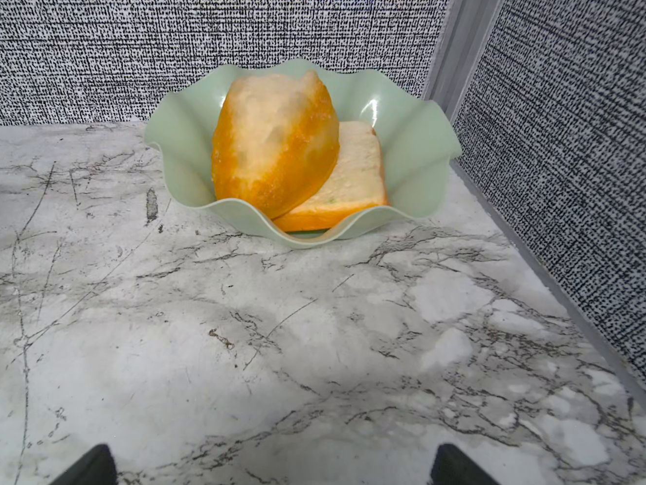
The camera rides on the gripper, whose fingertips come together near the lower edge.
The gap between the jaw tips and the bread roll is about 17.2 cm.
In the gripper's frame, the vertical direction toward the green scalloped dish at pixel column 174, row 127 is up.
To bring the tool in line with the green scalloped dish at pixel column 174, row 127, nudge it left.
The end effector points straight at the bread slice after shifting 5.4 cm to the right and 4.8 cm up.
